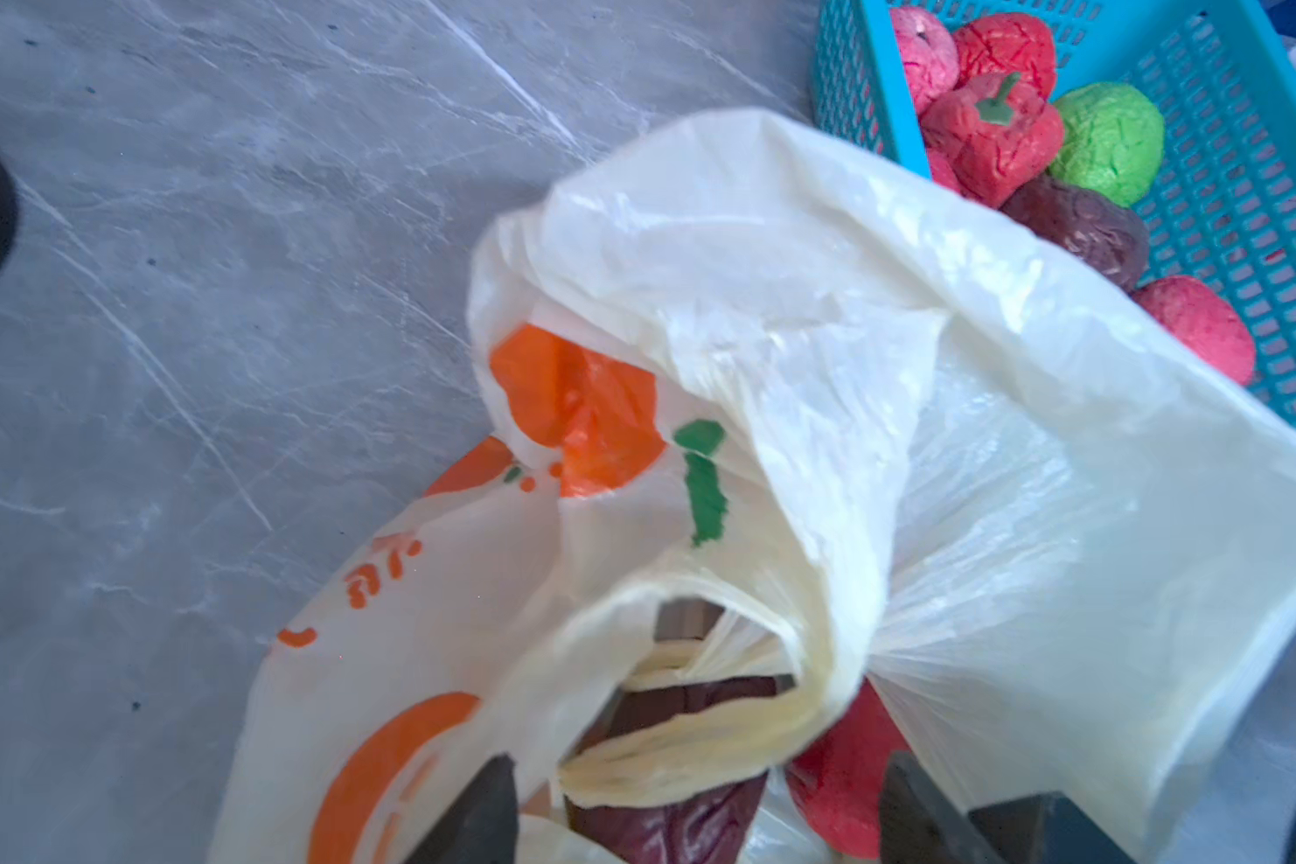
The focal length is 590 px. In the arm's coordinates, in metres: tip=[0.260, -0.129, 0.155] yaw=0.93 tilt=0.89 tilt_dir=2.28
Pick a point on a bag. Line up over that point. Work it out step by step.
Bag: at (824, 398)
Where the gripper would land: (609, 744)
Offset right in the picture ~ 0.017 m
Offset up in the picture ~ 0.059 m
Picture right, in the arm's axes = (cos(yaw), sin(yaw)) = (cos(0.93), sin(0.93)) = (0.598, 0.802)
Picture up, in the arm's axes = (-sin(yaw), cos(yaw)) = (-0.802, 0.598)
Move = offset right * picture right + offset up * picture up = 0.017 * (0.598, 0.802) + 0.059 * (-0.802, 0.598) = (-0.037, 0.049) m
New position = tip + move = (0.260, -0.129) + (-0.037, 0.049) = (0.223, -0.080) m
Length of the move = sqrt((-0.037)**2 + 0.049**2) = 0.061 m
Lined up already (within 0.02 m)? 0.061 >= 0.02, so no
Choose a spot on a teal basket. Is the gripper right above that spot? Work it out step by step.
Teal basket: at (1256, 212)
Where the gripper would land: (609, 744)
Offset right in the picture ~ 0.333 m
Offset up in the picture ~ 0.248 m
Picture right, in the arm's axes = (cos(yaw), sin(yaw)) = (cos(0.93), sin(0.93)) = (0.598, 0.802)
Picture up, in the arm's axes = (-sin(yaw), cos(yaw)) = (-0.802, 0.598)
Move = offset right * picture right + offset up * picture up = 0.333 * (0.598, 0.802) + 0.248 * (-0.802, 0.598) = (0.000, 0.415) m
New position = tip + move = (0.260, -0.129) + (0.000, 0.415) = (0.260, 0.286) m
Length of the move = sqrt(0.000**2 + 0.415**2) = 0.415 m
Lined up (within 0.02 m)? 0.415 >= 0.02, so no
